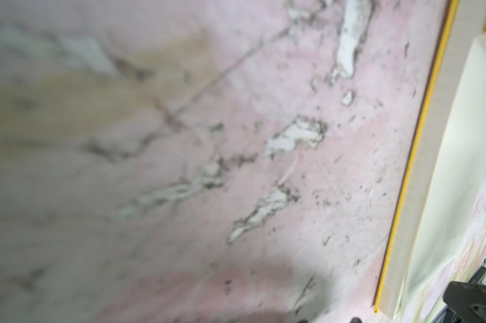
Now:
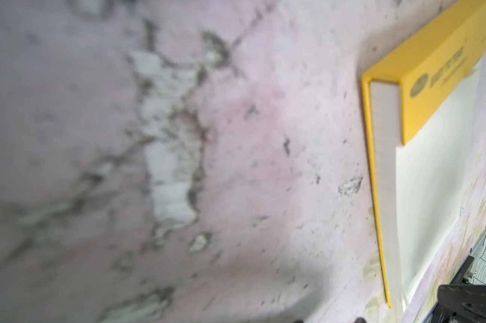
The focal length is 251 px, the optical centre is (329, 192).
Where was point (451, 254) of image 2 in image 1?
[470, 253]
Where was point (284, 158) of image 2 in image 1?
[402, 59]
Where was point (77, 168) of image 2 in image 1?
out of view
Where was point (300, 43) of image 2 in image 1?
out of view
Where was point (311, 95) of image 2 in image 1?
[428, 13]
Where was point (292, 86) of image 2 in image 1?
out of view
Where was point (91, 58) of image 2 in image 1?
out of view
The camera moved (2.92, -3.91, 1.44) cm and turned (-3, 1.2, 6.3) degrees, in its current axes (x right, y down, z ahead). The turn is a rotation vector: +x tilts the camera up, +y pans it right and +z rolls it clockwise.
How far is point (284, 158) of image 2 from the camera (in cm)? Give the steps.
Same point in image 1: (402, 59)
Lens distortion: small, but non-square pixels can throw off triangulation
Depth ≈ 6.5 cm
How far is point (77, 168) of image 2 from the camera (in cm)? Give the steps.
Same point in image 1: out of view, so can't triangulate
Depth ≈ 3.7 cm
